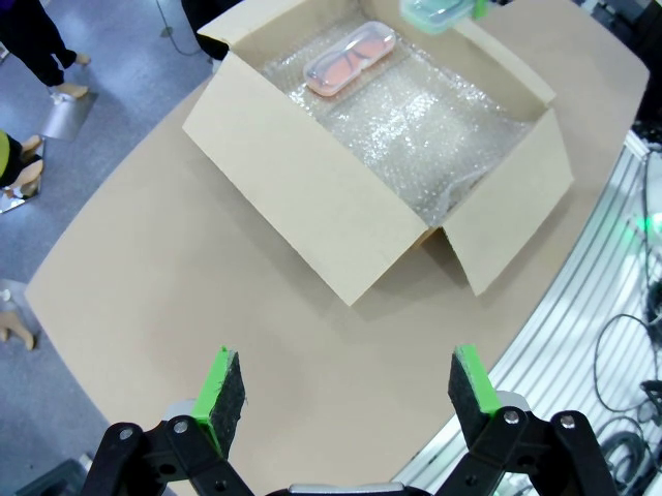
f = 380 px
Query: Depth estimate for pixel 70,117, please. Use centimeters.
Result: 155.4
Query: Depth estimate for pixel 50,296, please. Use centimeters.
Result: 47.2
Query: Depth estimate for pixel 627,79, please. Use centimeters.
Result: 54.4
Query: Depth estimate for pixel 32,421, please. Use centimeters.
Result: 122.8
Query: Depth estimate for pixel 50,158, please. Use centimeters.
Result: 150.6
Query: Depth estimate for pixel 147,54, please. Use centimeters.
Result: 161.9
